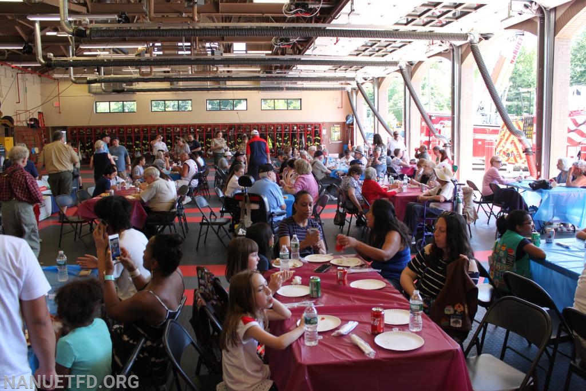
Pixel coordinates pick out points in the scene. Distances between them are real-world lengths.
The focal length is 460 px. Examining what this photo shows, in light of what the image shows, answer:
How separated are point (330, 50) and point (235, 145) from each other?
12234 mm

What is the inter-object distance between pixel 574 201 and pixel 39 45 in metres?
11.7

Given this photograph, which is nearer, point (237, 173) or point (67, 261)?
point (67, 261)

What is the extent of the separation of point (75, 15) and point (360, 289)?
8.45 metres

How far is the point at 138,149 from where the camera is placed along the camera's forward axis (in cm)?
2481

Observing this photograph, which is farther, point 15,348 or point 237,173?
point 237,173

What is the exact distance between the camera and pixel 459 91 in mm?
12875

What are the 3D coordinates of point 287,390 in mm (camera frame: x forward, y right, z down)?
(2281, -27, 970)

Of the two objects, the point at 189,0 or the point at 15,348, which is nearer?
the point at 15,348

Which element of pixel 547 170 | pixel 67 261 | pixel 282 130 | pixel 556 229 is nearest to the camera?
pixel 67 261

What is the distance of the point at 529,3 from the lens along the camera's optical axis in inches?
343

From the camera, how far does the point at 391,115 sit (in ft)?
120

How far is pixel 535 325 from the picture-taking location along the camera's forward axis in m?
2.72

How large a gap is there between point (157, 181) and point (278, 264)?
3.97 metres

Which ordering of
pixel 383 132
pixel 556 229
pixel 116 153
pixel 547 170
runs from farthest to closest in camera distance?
pixel 383 132, pixel 116 153, pixel 547 170, pixel 556 229

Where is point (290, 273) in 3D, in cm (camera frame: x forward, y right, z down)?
(337, -1, 57)

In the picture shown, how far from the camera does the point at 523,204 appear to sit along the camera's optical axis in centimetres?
754

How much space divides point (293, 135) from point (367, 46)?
1240 centimetres

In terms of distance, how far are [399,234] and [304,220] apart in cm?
102

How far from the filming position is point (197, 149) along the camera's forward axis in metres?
13.6

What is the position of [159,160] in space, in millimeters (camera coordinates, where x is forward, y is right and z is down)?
(11727, -3424, -895)

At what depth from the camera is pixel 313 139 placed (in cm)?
2539

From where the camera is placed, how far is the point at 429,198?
688 centimetres
